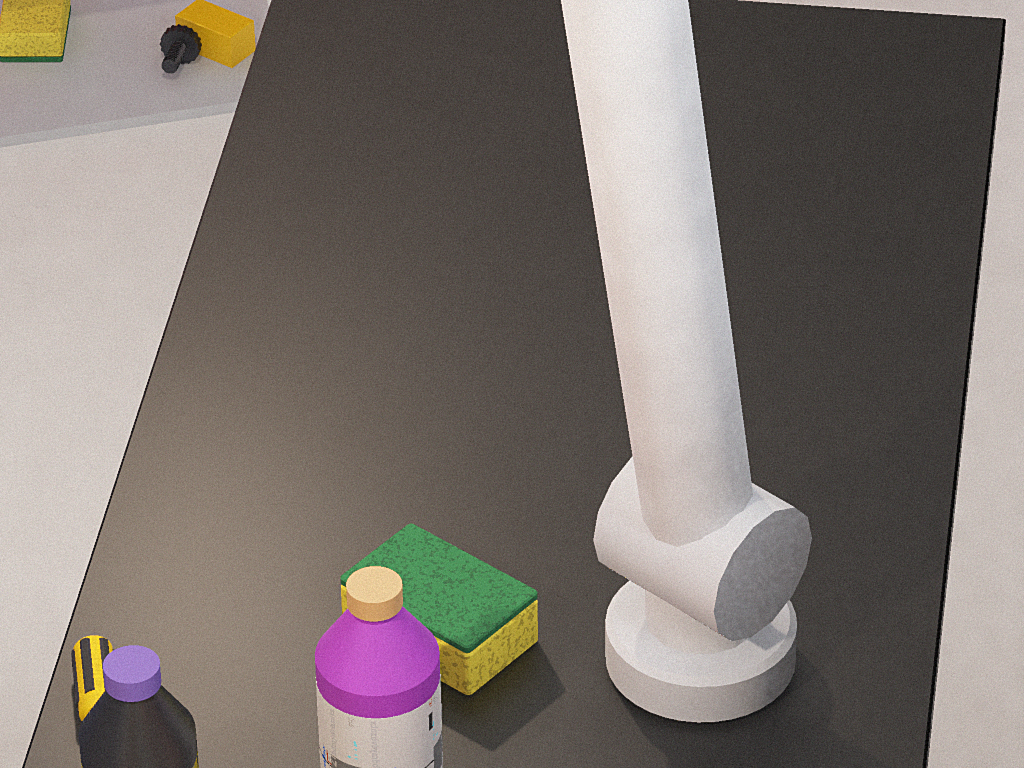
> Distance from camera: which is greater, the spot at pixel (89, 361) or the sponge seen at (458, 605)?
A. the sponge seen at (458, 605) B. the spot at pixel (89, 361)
B.
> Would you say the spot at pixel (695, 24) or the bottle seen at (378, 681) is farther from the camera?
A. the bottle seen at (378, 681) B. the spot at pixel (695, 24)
B.
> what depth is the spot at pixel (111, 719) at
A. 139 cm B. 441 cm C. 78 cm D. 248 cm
D.
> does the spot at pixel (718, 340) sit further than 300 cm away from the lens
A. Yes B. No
B.
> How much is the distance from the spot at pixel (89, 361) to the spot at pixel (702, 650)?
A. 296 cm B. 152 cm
B.
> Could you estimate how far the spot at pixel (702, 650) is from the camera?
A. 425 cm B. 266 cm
B.
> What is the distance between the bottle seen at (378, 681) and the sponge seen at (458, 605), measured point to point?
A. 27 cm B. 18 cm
B.
